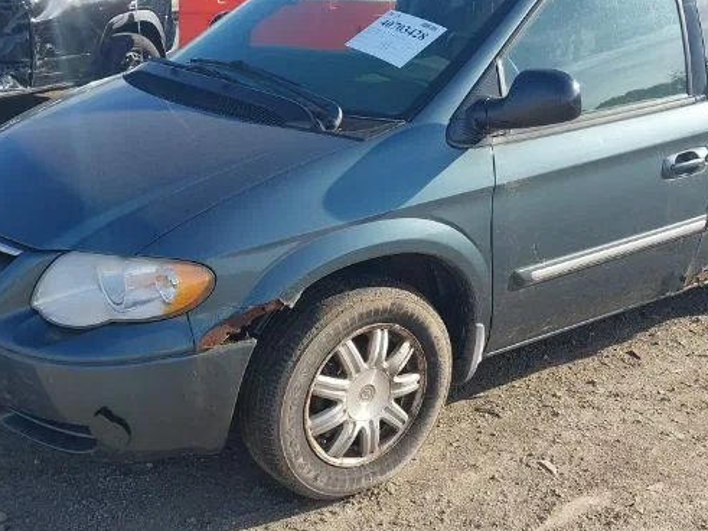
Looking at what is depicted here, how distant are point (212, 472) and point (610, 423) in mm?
1514

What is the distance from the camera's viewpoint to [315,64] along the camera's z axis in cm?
379

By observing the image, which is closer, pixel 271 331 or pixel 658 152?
pixel 271 331

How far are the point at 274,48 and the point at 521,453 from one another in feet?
5.89

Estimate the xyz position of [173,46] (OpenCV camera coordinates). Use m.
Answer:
(-1.75, -2.13, 10.15)

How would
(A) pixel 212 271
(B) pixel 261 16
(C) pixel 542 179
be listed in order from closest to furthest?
(A) pixel 212 271, (C) pixel 542 179, (B) pixel 261 16

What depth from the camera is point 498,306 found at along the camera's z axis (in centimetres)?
359

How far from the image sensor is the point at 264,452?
3.19 metres

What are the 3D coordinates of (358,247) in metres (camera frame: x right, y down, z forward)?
(0.01, -0.06, 3.14)

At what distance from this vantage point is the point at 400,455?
3.51 metres

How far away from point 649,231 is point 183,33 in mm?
7970

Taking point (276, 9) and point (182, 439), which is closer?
point (182, 439)

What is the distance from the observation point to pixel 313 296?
10.4 ft

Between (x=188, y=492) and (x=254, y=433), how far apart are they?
46 centimetres

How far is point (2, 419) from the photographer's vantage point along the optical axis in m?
3.21

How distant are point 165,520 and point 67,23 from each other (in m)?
6.29

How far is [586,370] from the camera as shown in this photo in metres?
4.36

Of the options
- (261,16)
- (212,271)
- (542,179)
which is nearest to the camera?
(212,271)

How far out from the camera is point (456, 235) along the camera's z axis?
3356mm

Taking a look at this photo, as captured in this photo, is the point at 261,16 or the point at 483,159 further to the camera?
the point at 261,16

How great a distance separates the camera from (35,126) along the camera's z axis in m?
3.84

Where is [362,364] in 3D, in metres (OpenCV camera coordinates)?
(0.03, 0.31, 3.30)

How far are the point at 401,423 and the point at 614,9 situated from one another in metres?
1.75
